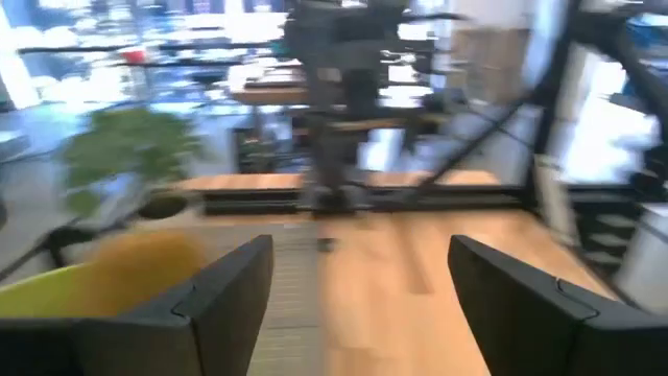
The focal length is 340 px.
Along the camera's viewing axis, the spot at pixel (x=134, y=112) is forty-four centimetres out.
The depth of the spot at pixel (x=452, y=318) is forty centimetres.
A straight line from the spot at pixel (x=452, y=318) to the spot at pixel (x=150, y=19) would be four hundred forty-four centimetres long.
